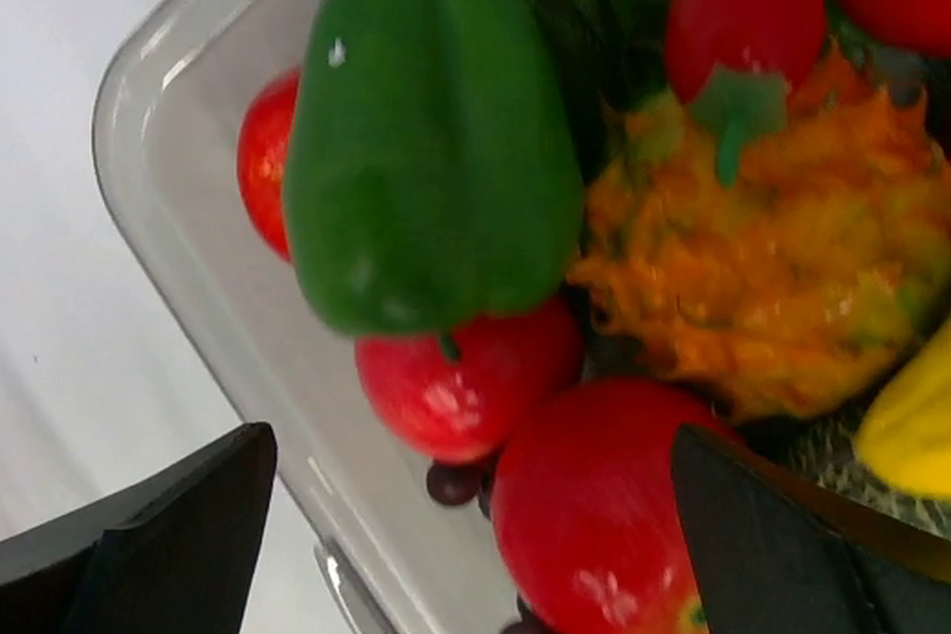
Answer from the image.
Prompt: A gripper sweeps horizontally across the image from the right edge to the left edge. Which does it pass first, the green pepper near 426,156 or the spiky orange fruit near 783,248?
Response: The spiky orange fruit.

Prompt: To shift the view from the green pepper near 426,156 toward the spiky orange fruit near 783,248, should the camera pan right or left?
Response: Right.

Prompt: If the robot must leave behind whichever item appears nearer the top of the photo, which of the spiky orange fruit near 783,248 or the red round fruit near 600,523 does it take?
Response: The red round fruit.

